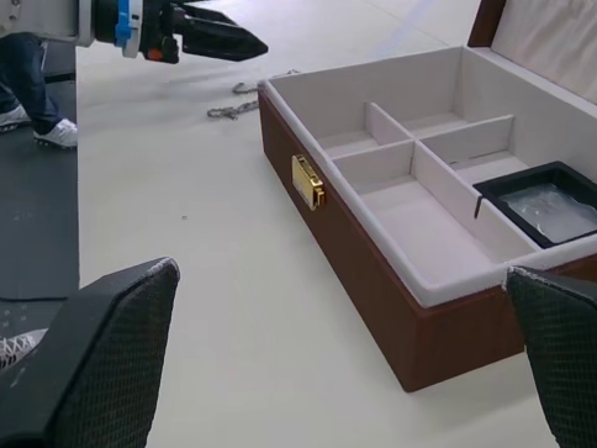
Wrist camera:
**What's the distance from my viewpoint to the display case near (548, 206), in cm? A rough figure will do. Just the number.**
28

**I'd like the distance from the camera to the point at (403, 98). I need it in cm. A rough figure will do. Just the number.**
37

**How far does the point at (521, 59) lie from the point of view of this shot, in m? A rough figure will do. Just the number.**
0.35

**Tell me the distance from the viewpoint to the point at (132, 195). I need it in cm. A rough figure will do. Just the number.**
34

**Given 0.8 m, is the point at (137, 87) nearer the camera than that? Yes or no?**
Yes.

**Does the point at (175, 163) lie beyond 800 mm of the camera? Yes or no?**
No.

